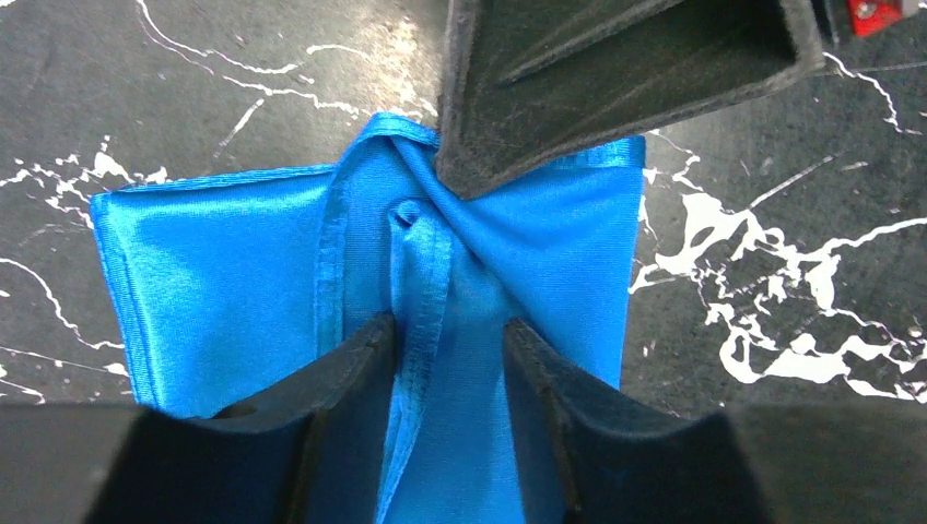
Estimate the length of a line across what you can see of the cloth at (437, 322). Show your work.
Physical size ≈ 15.3 cm
Edges: (110, 293), (622, 339)
Size in pixels = √((622 − 110)² + (339 − 293)²) = 514 px
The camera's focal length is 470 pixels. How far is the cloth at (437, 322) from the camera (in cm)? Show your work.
Depth = focal length × physical size ÷ size in pixels = 470 × 15.3 ÷ 514 = 14.0 cm
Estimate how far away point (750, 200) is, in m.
0.154
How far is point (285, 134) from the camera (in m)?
0.137
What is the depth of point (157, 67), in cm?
13.0
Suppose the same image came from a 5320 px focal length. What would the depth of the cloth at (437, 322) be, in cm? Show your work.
Depth = focal length × physical size ÷ size in pixels = 5320 × 15.3 ÷ 514 = 158.4 cm
